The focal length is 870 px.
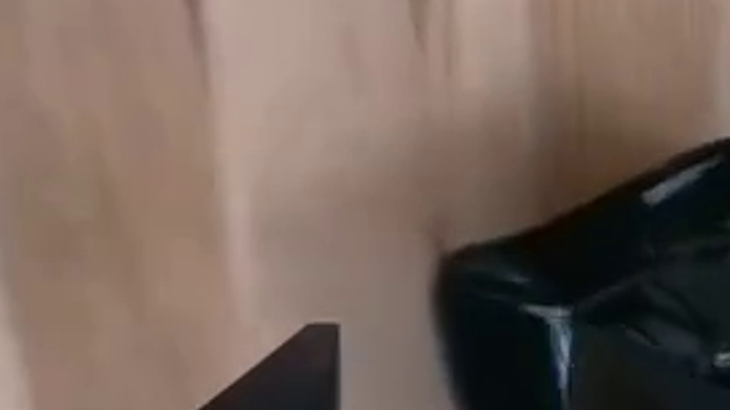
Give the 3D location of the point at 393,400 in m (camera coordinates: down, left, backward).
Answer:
(0.037, -0.005, -0.163)

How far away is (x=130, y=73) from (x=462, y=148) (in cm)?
5.9

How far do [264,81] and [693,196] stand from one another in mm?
72

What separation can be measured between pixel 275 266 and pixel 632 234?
0.209 ft

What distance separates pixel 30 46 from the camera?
0.491 ft

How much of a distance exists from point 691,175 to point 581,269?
0.02 meters

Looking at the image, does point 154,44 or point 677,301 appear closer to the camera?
point 677,301

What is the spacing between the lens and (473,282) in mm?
128

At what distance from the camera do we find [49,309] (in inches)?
6.35

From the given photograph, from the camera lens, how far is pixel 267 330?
16.1cm

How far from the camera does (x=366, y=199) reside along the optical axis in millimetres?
154

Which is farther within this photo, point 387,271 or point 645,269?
point 387,271

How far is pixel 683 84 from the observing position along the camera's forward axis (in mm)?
147

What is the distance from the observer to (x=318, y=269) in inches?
6.19

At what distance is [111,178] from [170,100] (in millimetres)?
18

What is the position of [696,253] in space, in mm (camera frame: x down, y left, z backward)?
(7, -49, -126)

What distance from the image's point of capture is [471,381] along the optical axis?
0.440 ft

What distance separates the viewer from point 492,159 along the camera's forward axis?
15.1 centimetres

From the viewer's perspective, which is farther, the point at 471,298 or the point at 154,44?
the point at 154,44

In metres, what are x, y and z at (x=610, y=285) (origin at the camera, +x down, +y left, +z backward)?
(0.012, -0.036, -0.125)

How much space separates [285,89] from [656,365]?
0.08 metres
